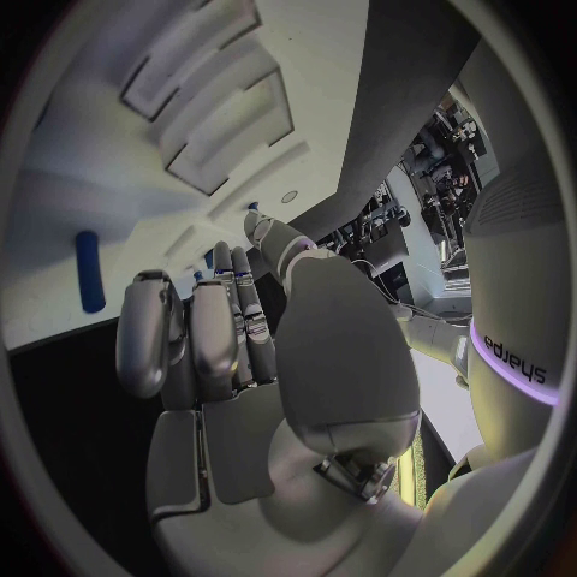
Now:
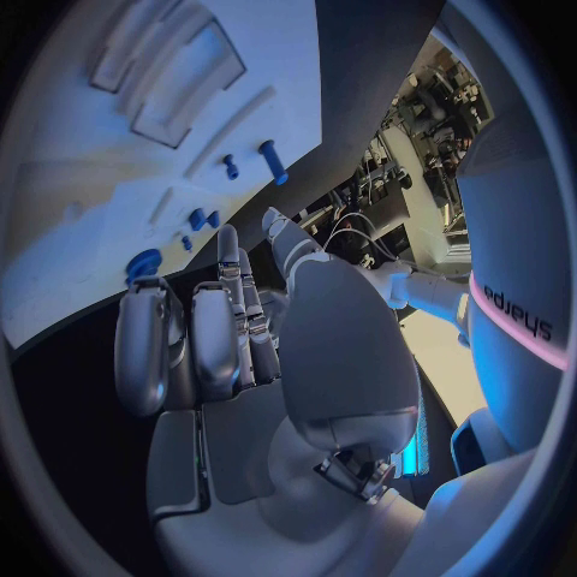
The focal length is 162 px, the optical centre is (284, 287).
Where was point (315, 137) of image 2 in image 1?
[332, 188]
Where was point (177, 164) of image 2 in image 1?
[203, 204]
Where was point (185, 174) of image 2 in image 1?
[209, 215]
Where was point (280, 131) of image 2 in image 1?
[305, 183]
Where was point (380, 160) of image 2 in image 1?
[381, 198]
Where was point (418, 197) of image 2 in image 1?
[417, 235]
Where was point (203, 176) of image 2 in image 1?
[227, 219]
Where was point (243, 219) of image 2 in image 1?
[254, 255]
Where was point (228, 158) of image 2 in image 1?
[254, 204]
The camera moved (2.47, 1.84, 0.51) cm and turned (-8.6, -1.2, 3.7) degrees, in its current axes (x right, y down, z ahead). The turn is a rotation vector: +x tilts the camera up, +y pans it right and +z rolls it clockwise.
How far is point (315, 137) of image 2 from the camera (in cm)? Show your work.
Same point in image 1: (332, 188)
Lens distortion: too large to triangulate
Depth: about 21.0 cm
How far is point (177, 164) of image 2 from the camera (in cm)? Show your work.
Same point in image 1: (203, 204)
Lens distortion: too large to triangulate
Depth: about 11.2 cm
